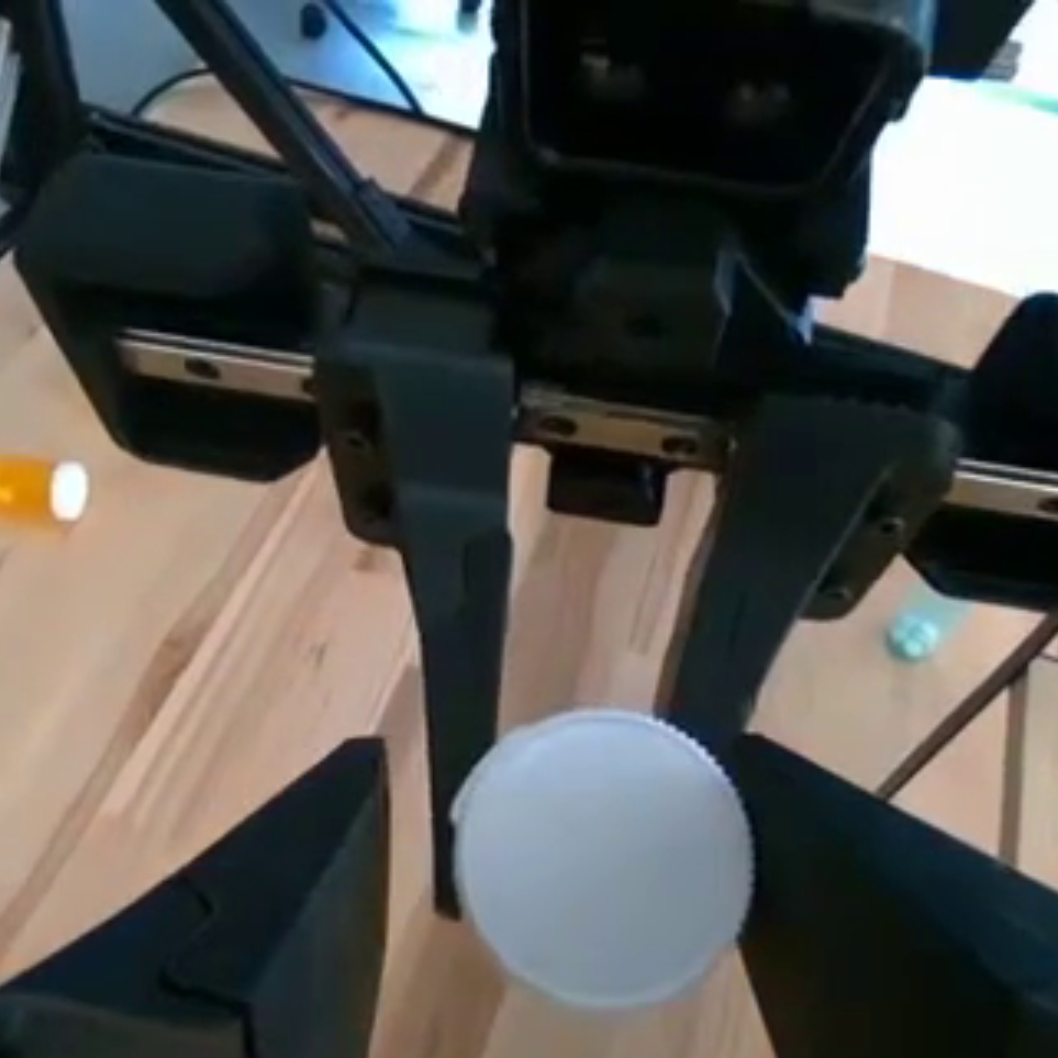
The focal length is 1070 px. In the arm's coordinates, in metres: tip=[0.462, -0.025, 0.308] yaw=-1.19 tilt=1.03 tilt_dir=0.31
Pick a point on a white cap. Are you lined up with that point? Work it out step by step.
White cap: at (598, 861)
Going straight down, the gripper lands at: (574, 776)
Gap right in the picture ≈ -0.001 m
Gap up in the picture ≈ -0.013 m
Picture right, in the arm's axes = (cos(yaw), sin(yaw)) = (cos(-1.19), sin(-1.19)) = (0.372, -0.928)
Picture up, in the arm's axes = (-sin(yaw), cos(yaw)) = (0.928, 0.372)
Move = gap right · picture right + gap up · picture up = -0.001 · (0.372, -0.928) + (-0.013) · (0.928, 0.372) = (-0.012, -0.004) m
Goal = tip + move = (0.462, -0.025) + (-0.012, -0.004) = (0.450, -0.029) m
Length of the move = √((-0.012)² + (-0.004)²) = 0.013 m
Lined up (within 0.02 m)? 0.013 < 0.02, so yes
